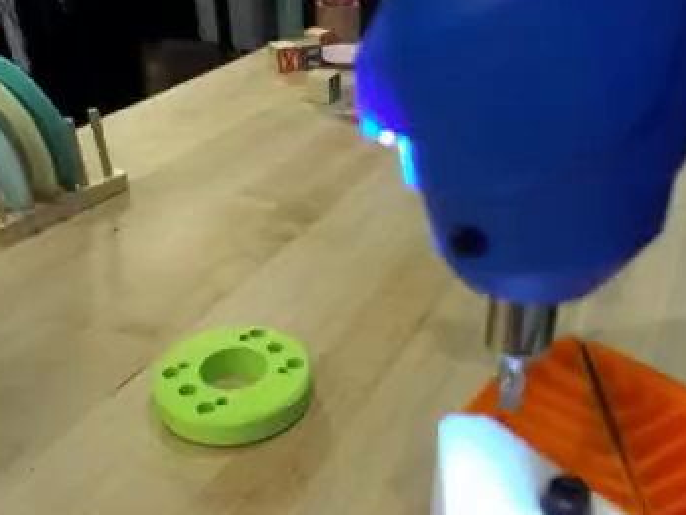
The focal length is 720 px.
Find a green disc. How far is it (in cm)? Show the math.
Pixel: (231, 387)
Edges: (154, 385), (310, 385)
Apparent span = 310 - 154 = 156 px
Real span ≈ 8.5 cm
Depth = focal length · real span / apparent span = 720 · 8.5 / 156 = 39.2 cm
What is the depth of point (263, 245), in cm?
55.9
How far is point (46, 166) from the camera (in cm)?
54.4
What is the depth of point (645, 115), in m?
0.088
